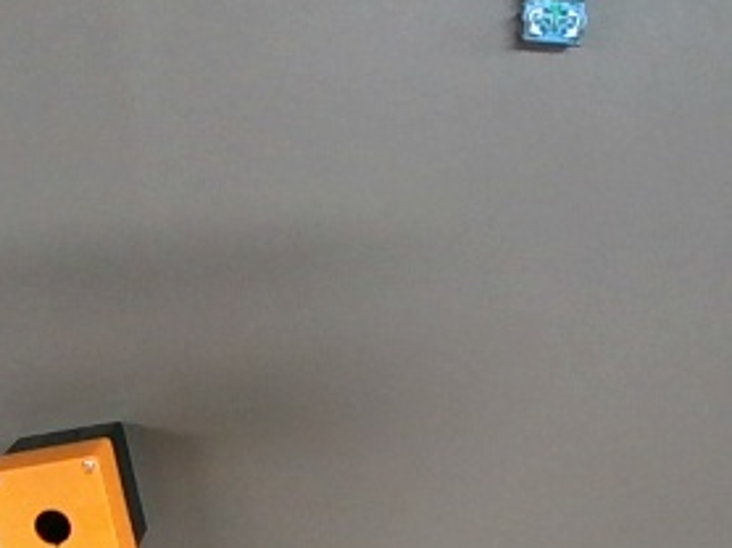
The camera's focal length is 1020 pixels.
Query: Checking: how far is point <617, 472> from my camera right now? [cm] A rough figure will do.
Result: Estimated at 66 cm.
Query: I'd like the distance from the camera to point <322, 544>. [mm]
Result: Maybe 672 mm.
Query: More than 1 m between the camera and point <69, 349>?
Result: No.
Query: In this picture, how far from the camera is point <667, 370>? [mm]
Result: It's 649 mm away.
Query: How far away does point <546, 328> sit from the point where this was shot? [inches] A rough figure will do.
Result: I'd say 25 in.
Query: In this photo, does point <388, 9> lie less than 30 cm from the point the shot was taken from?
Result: No.
